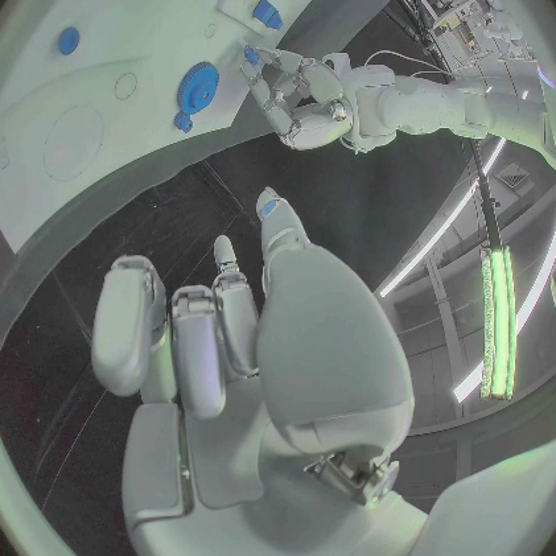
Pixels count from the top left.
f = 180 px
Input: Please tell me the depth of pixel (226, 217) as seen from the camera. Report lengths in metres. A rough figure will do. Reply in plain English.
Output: Pixel (226, 217) lies at roughly 0.89 m from the camera.
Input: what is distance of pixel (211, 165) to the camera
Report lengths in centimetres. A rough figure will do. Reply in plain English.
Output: Looking through the camera, pixel (211, 165) is about 83 cm away.
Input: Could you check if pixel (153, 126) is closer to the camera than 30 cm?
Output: Yes.
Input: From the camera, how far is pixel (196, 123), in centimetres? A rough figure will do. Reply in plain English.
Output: In this image, the depth of pixel (196, 123) is roughly 22 cm.
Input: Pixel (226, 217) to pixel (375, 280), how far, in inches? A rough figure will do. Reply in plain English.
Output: The Euclidean distance from pixel (226, 217) to pixel (375, 280) measures 38 in.
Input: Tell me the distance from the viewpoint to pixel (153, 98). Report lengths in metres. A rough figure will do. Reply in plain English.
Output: The depth of pixel (153, 98) is 0.12 m.
